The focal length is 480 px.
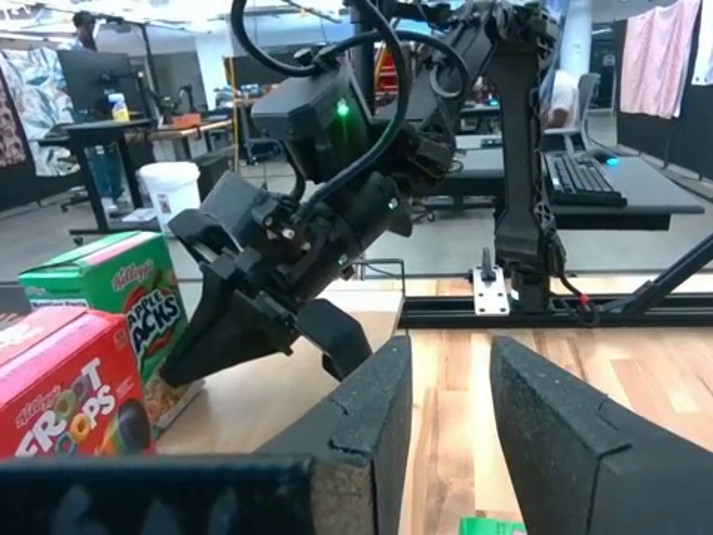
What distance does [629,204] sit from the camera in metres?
0.964

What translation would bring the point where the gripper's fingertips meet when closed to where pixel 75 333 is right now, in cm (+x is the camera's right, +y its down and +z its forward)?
(-12.8, 0.5, 8.7)

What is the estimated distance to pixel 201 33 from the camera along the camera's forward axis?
5.420 meters

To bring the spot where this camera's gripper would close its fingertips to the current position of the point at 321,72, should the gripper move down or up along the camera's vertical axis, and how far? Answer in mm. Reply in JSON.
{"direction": "up", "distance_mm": 149}

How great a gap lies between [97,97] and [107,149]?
46.5cm

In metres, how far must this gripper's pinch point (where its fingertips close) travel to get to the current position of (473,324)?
0.604

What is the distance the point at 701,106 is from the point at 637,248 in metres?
2.275

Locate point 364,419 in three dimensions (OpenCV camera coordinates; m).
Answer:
(0.001, 0.021, 0.067)

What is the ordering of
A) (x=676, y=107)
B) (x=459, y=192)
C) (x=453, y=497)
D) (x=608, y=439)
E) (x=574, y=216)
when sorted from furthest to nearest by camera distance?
1. (x=676, y=107)
2. (x=459, y=192)
3. (x=574, y=216)
4. (x=453, y=497)
5. (x=608, y=439)

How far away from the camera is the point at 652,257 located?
289.4 centimetres

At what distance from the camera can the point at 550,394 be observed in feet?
0.237

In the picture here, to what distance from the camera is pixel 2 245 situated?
4.321 m

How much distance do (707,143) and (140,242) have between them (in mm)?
5234

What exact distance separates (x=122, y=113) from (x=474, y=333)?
4.120m

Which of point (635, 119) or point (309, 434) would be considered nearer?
point (309, 434)

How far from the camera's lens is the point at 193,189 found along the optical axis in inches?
158.41

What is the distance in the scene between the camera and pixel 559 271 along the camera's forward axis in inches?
25.46

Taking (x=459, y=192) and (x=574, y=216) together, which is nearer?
(x=574, y=216)

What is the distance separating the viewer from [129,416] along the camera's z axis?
217 millimetres

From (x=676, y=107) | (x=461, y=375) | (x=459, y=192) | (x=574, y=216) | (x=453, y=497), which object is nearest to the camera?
(x=453, y=497)

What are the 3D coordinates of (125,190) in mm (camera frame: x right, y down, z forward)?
(-1977, -660, 4381)

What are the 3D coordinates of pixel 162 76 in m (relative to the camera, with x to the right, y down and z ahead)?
(-1.960, -1.949, 5.142)

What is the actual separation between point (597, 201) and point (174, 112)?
4551 millimetres

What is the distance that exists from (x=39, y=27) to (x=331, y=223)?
6245mm

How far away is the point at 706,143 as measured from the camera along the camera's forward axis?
4.151m

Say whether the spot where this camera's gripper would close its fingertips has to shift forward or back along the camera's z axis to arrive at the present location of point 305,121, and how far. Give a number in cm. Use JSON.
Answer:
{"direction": "forward", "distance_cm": 19.5}

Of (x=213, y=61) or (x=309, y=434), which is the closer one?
(x=309, y=434)
